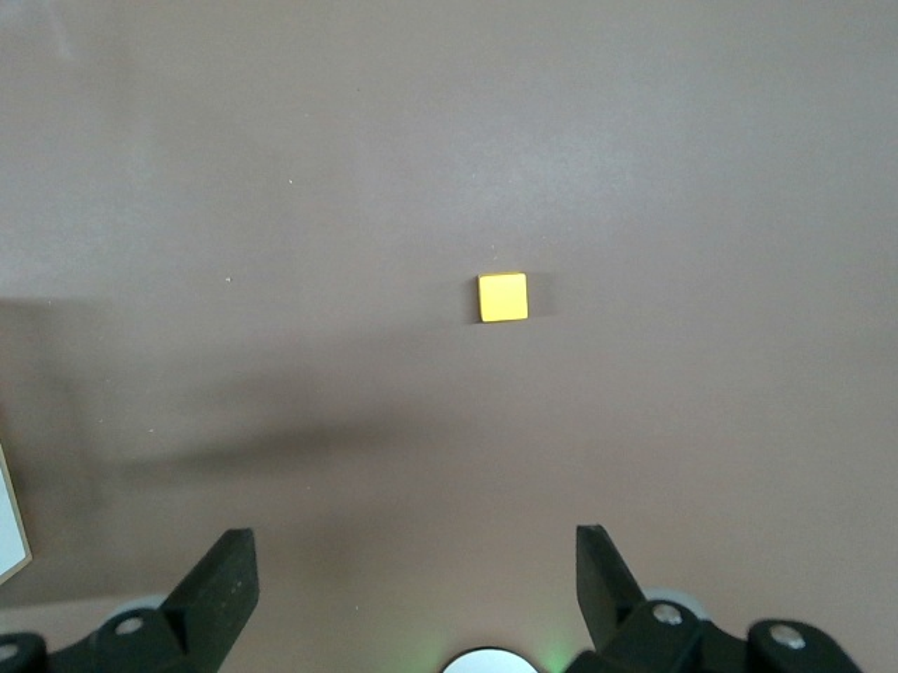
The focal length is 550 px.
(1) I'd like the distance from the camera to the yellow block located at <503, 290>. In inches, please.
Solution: 23.7 inches
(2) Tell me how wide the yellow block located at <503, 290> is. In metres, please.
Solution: 0.051 metres
